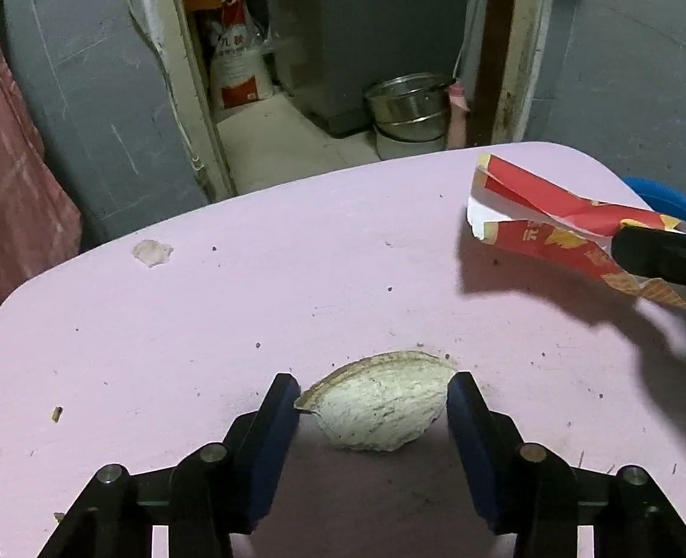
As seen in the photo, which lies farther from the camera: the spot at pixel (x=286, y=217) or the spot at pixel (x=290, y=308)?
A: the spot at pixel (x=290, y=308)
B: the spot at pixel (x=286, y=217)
B
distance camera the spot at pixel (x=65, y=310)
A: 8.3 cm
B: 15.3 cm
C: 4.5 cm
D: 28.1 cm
B
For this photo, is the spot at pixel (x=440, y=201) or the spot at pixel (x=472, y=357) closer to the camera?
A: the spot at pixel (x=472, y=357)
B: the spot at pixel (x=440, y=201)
A
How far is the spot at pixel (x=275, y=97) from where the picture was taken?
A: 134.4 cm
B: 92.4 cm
A
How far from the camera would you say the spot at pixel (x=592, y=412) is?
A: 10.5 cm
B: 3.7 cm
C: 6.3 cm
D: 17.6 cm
A
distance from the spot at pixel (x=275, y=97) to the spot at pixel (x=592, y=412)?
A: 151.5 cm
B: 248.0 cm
A
